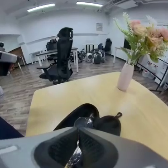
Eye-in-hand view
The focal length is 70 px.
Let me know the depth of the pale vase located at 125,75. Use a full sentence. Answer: The pale vase located at 125,75 lies at roughly 29 cm from the camera.
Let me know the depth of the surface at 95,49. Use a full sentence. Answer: The surface at 95,49 lies at roughly 421 cm from the camera.
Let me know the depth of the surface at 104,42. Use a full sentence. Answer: The surface at 104,42 lies at roughly 483 cm from the camera.
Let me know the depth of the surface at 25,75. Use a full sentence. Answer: The surface at 25,75 lies at roughly 247 cm from the camera.
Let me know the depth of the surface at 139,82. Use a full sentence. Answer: The surface at 139,82 lies at roughly 186 cm from the camera.
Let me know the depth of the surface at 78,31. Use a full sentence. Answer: The surface at 78,31 lies at roughly 400 cm from the camera.
